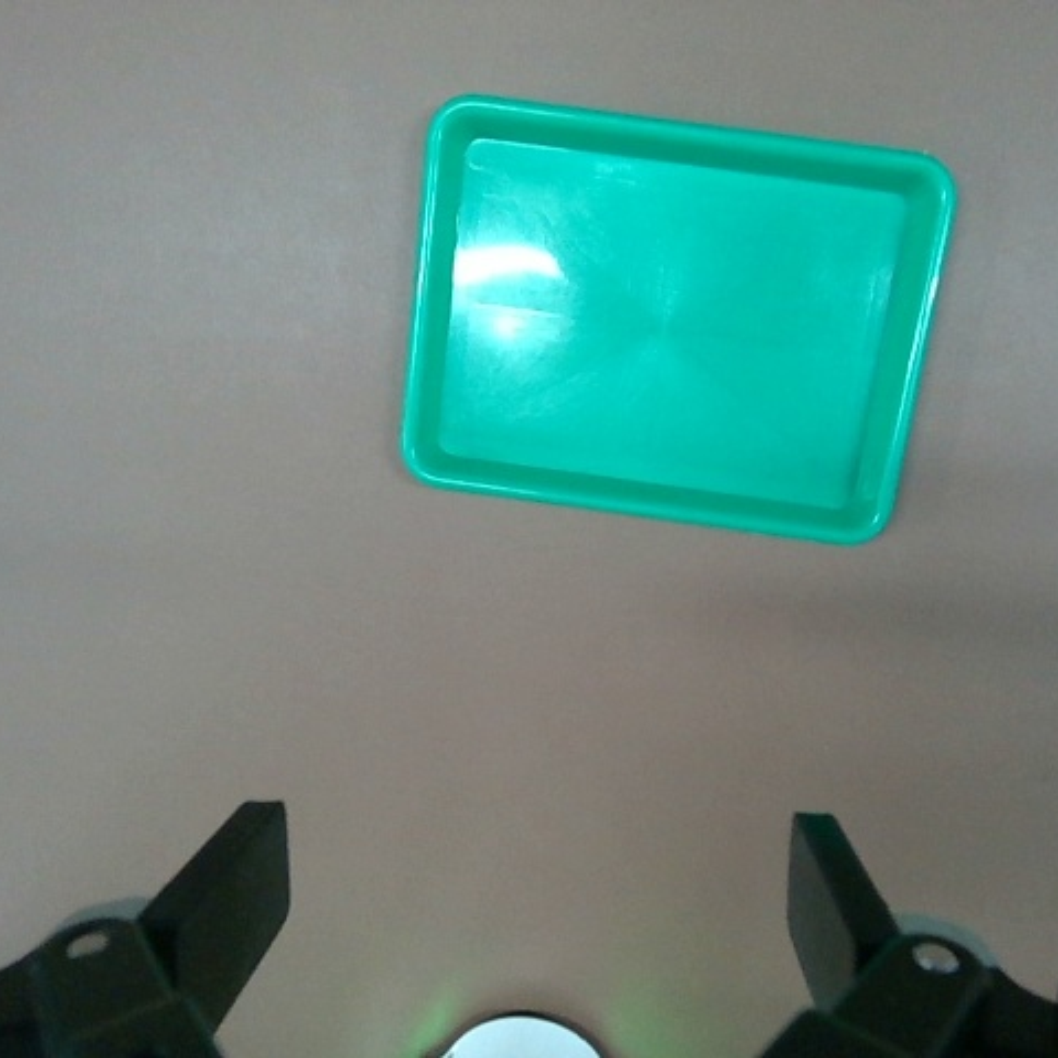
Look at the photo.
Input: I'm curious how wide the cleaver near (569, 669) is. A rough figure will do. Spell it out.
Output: Can't see any cleaver
